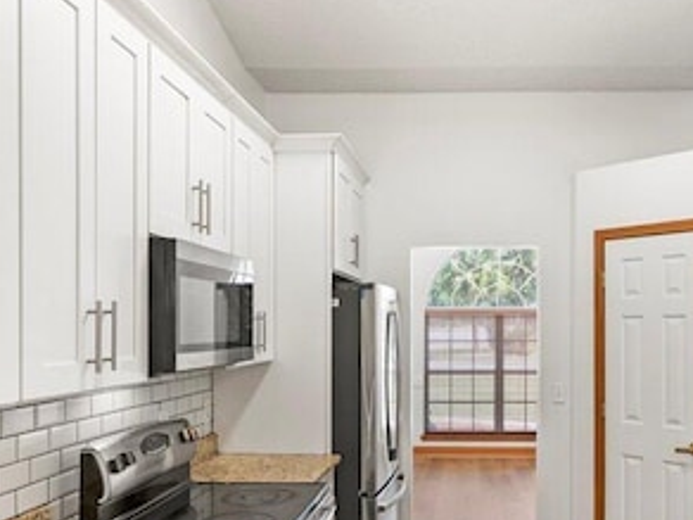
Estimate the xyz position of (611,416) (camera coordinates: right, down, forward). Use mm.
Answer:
(1532, 904, 3735)

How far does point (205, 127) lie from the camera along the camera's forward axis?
2820 millimetres

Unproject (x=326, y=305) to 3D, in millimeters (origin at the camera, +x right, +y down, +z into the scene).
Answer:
(-85, 240, 3558)

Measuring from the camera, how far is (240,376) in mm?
3589

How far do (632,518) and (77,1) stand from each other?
3.46 m

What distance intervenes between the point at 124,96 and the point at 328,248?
1600 millimetres

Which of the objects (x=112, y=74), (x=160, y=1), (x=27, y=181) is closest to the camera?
(x=27, y=181)

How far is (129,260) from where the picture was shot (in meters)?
2.14

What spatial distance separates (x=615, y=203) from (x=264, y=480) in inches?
97.5

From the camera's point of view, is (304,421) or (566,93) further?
(566,93)

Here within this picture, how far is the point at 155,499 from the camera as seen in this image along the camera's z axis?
2419 mm

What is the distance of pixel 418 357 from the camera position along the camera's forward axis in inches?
357

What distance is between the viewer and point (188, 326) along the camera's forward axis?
2.35m

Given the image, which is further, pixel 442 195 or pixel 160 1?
pixel 442 195

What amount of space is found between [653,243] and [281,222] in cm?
201

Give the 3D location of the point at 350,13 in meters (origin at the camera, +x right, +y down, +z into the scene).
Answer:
(0.05, -1.23, 3.70)

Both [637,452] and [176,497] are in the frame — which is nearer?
[176,497]

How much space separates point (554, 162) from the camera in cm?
446

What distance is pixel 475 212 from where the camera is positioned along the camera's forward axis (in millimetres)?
4512

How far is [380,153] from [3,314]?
11.0 ft

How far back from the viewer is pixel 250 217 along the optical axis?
3312 mm

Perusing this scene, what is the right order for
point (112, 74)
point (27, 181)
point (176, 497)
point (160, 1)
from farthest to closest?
1. point (160, 1)
2. point (176, 497)
3. point (112, 74)
4. point (27, 181)

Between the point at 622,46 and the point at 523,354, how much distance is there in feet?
19.1
